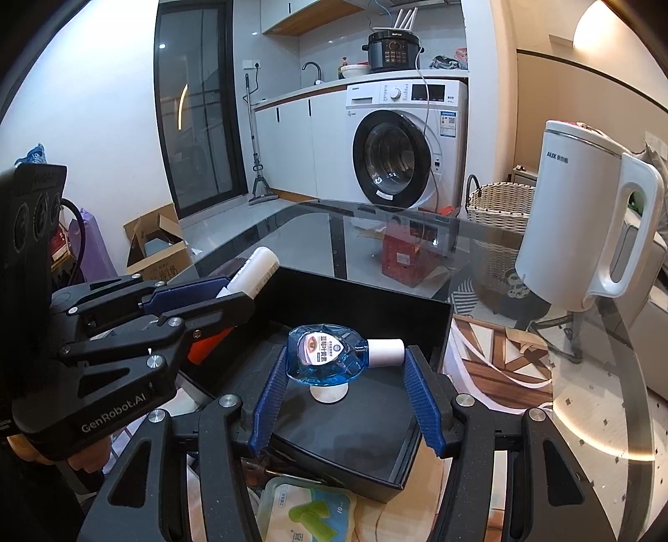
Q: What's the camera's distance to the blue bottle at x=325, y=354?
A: 11.1 cm
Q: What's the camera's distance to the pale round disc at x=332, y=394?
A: 18.5 cm
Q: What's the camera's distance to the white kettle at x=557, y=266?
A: 23.8 cm
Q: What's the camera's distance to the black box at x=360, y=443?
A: 15.4 cm
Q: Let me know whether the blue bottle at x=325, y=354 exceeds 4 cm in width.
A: No
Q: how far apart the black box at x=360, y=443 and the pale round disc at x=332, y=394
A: 4.5 cm
